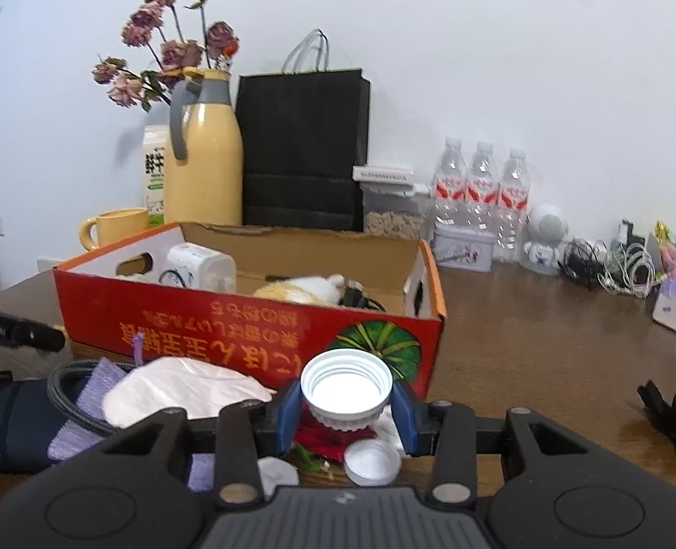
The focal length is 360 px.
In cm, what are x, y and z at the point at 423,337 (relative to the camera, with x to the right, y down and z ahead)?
(5.1, 3.7, 20.8)

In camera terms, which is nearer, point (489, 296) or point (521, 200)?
point (489, 296)

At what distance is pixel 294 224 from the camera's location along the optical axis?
25.69 inches

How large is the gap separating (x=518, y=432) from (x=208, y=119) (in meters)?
0.581

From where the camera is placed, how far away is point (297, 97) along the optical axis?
0.600 metres

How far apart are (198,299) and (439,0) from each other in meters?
0.740

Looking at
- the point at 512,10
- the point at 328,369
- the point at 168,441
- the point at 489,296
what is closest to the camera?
the point at 168,441

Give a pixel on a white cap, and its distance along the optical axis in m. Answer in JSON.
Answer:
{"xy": [346, 390], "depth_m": 0.141}

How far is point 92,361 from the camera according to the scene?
0.187 metres

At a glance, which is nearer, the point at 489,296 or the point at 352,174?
the point at 489,296

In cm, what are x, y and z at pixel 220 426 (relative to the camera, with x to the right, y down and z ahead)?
(-2.9, 3.7, 8.0)

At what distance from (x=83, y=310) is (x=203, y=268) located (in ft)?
0.391

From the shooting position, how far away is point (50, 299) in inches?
14.20

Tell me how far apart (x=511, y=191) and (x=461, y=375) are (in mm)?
462

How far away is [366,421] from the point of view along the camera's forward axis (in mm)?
133

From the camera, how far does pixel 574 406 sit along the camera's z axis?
23.0cm

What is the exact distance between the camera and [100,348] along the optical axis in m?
0.267

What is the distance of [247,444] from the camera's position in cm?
7.3
